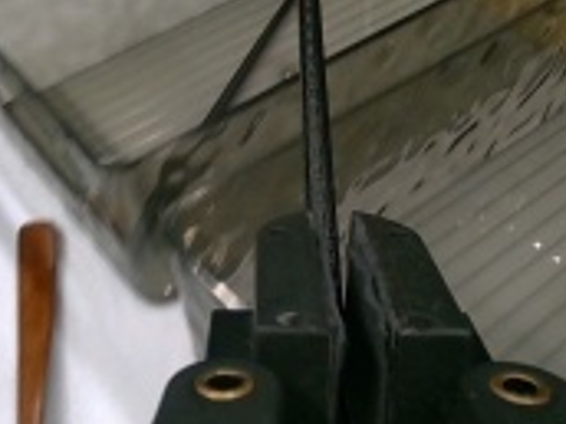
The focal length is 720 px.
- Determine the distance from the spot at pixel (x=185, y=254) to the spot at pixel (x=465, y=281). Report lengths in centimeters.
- The distance is about 12.8 cm.
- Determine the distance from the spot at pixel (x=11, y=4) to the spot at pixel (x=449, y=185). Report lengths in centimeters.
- The distance is about 21.2 cm.
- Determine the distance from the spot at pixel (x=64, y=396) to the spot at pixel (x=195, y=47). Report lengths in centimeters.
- The distance is about 20.2 cm.
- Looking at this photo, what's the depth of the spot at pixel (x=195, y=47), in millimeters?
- Estimated at 377 mm.
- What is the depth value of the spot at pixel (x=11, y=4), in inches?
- 12.7 in from the camera.
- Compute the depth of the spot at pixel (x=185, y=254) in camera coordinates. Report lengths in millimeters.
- 190 mm from the camera.
